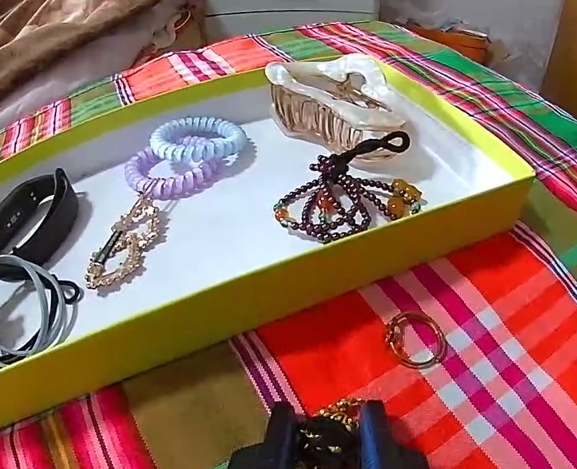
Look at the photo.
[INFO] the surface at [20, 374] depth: 103 mm
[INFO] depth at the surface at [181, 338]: 126 mm
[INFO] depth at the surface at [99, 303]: 152 mm
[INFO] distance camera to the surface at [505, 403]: 117 mm
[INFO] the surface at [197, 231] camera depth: 178 mm
